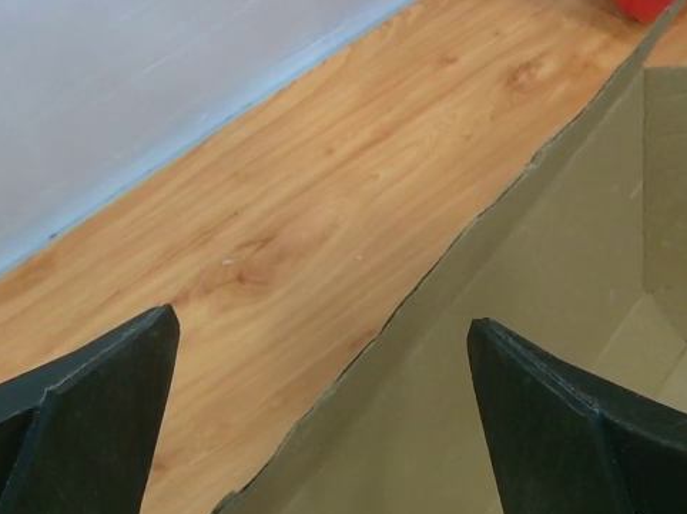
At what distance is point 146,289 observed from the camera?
1.565 feet

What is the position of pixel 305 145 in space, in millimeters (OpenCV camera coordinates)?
(-36, -104, 521)

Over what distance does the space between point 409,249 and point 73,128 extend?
30.6 cm

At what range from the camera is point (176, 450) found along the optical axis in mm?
411

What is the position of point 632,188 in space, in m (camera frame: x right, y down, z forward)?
(0.138, -0.033, 0.270)

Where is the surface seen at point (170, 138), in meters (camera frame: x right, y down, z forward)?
(-0.171, -0.116, 0.540)

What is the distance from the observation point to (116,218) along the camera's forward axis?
517mm

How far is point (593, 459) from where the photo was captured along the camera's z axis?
80mm

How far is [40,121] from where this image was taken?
0.45 metres

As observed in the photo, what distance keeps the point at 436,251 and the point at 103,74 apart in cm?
31.2

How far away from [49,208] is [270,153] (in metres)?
0.21

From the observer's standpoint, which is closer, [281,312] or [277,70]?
[281,312]

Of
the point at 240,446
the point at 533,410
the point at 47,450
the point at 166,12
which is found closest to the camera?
the point at 47,450

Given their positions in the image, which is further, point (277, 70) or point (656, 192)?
point (277, 70)

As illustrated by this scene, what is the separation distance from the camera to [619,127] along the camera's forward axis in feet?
0.77

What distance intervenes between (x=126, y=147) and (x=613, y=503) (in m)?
0.52

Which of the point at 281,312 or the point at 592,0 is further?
the point at 592,0

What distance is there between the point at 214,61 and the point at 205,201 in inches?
5.16

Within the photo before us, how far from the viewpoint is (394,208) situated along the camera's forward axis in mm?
477

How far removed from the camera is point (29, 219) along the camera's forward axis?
0.51m

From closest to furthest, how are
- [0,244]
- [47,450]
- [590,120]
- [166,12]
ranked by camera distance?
1. [47,450]
2. [590,120]
3. [166,12]
4. [0,244]

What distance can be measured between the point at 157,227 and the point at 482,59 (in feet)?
1.14

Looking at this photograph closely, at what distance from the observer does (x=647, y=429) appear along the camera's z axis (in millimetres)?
75
